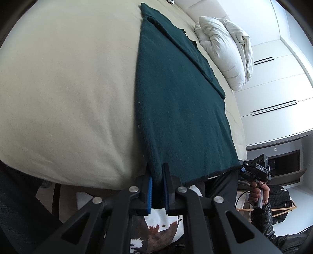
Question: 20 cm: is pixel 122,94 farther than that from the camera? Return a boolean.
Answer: false

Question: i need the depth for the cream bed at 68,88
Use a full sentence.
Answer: From where the picture was taken, the cream bed at 68,88 is about 7.4 cm away.

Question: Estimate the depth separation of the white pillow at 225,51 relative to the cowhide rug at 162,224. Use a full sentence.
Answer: The white pillow at 225,51 is more remote from the camera than the cowhide rug at 162,224 by 36.5 cm.

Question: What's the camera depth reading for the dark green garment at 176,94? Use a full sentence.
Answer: From the viewpoint of this photo, the dark green garment at 176,94 is 18.3 cm away.

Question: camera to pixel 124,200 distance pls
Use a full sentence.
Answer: Pixel 124,200 is at a depth of 6.4 cm.

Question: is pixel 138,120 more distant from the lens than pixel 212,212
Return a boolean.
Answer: true

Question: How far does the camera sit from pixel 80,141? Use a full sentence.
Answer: Pixel 80,141 sits 8.1 cm from the camera.

